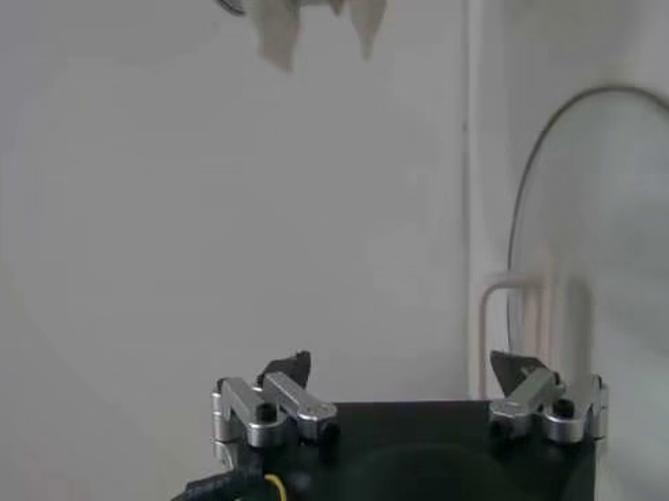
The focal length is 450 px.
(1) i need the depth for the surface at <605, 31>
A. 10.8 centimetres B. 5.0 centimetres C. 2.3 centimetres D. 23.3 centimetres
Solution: D
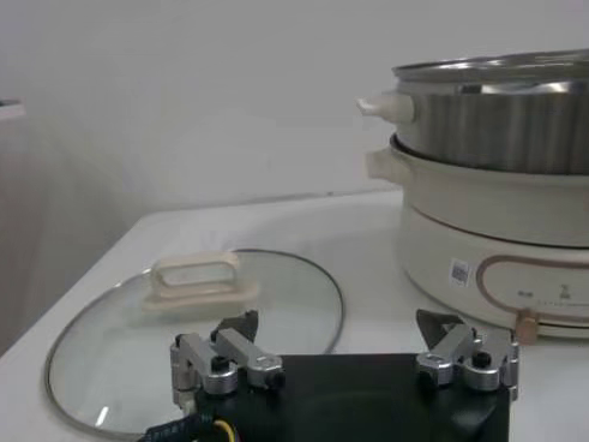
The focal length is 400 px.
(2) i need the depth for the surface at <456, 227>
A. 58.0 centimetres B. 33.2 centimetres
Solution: B
